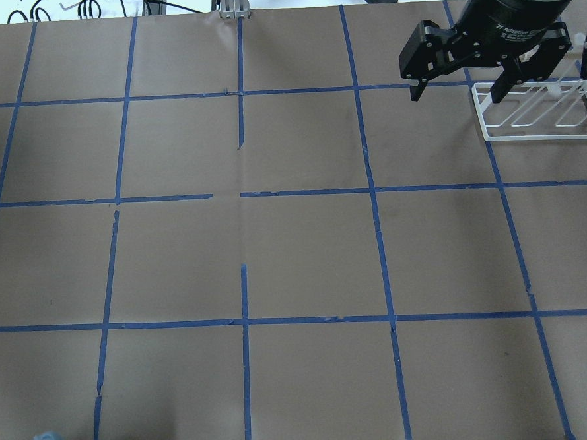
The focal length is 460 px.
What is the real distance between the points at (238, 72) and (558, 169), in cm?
65.3
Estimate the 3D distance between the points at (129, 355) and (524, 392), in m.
0.63
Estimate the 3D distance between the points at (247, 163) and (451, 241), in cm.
40.0
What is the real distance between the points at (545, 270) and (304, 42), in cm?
65.1
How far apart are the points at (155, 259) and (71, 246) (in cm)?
16.4
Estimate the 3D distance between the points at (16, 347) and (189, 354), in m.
0.30
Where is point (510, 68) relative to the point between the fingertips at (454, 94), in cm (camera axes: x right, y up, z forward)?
2.1, 0.8, -7.2
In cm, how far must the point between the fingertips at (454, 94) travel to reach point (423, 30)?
12.0
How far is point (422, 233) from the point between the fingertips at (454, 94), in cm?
35.5
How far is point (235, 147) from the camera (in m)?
0.93
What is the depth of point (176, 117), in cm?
96.4
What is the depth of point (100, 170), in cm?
92.3
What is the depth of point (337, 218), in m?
0.86
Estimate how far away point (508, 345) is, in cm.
74.7
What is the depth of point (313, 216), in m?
0.86
